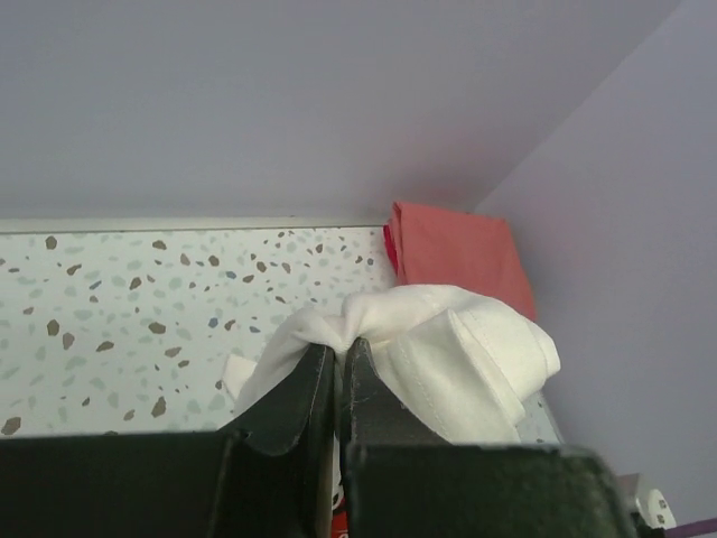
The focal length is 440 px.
### As seen in the photo, which lies farther from the camera: the spot at 29,45 or the spot at 238,207?
The spot at 238,207

### Distance between the spot at 139,47 and the spot at 241,284 please
Approximately 327 mm

### What's the depth to the spot at 241,284?
Approximately 646 mm

### How far is the spot at 154,94 from me, looking through this camera?
Approximately 477 mm

### What's the depth of the spot at 139,47 in this frame?
Approximately 426 mm

### Where along the depth axis is the spot at 490,286, counting from the camera?
Approximately 750 mm

